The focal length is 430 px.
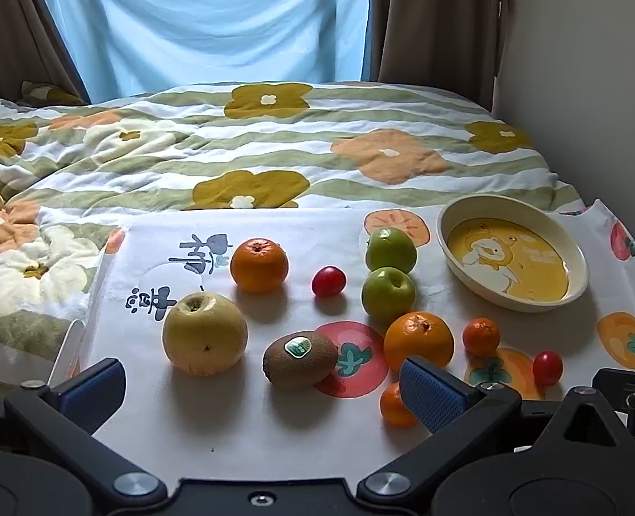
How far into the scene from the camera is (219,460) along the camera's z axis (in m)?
0.295

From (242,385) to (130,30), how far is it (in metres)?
1.631

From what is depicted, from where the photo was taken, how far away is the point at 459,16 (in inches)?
55.44

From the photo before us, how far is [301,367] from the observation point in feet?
1.087

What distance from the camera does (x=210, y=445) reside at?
305 mm

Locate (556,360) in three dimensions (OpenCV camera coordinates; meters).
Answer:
(0.228, 0.093, 0.348)

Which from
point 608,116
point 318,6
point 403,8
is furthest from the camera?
point 318,6

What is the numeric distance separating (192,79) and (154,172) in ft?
2.684

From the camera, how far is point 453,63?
5.044 feet

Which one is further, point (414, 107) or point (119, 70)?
point (119, 70)

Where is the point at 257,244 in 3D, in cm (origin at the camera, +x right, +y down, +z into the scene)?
(-6.0, -1.3, 42.3)

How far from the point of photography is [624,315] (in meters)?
0.427

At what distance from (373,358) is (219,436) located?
0.501 ft

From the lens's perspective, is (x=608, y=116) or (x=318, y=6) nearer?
(x=608, y=116)

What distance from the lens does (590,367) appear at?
1.222ft

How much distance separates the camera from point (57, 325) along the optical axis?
599 mm

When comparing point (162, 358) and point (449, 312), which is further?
point (449, 312)

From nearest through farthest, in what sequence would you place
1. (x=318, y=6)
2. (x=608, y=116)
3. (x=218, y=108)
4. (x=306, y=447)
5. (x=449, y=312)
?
1. (x=306, y=447)
2. (x=449, y=312)
3. (x=608, y=116)
4. (x=218, y=108)
5. (x=318, y=6)

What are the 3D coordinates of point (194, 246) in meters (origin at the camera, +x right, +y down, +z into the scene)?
(-0.143, -0.013, 0.484)

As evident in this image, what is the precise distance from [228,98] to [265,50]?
0.438 metres

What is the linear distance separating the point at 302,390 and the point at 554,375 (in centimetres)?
23.6

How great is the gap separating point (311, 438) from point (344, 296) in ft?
0.532

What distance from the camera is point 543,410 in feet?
0.298
